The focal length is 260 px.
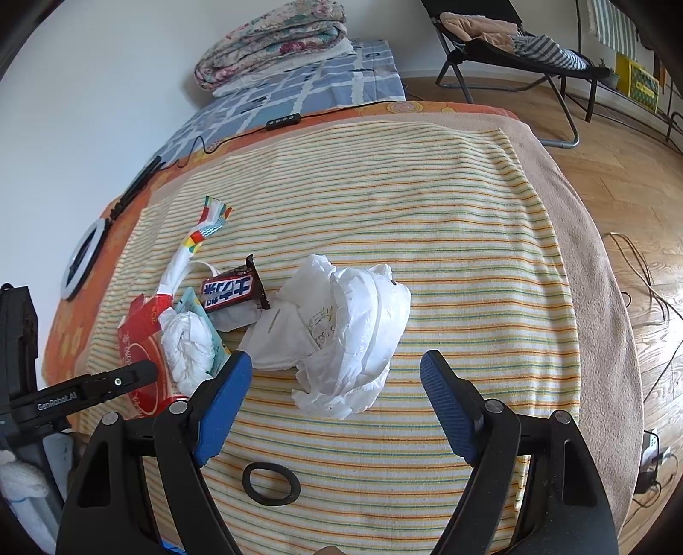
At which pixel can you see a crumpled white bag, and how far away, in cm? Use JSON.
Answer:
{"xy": [342, 329], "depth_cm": 11.2}

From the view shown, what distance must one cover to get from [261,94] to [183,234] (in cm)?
72.4

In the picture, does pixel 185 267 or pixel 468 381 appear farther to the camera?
pixel 185 267

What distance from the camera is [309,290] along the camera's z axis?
159mm

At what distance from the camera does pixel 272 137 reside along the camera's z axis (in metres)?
0.350

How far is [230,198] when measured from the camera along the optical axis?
0.297m

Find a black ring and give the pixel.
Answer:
(271, 485)

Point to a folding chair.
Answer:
[491, 53]

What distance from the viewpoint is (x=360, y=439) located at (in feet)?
0.461

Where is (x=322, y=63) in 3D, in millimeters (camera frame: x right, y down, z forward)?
(-55, -888, 784)

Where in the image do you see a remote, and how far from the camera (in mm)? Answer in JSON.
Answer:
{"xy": [282, 122], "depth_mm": 404}

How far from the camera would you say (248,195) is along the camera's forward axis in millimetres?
286

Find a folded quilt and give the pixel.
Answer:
(273, 43)

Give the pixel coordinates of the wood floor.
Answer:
(619, 171)

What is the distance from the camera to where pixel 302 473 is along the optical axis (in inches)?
5.35

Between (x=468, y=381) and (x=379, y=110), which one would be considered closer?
(x=468, y=381)

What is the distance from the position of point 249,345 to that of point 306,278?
0.066 metres

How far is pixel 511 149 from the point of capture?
227 millimetres

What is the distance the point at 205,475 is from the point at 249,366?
0.438 feet

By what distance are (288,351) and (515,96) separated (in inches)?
63.01

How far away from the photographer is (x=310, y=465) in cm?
13.8

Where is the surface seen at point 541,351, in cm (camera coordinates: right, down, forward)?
(13.9, 4.6, 13.3)

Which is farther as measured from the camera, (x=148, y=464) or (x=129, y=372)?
(x=148, y=464)
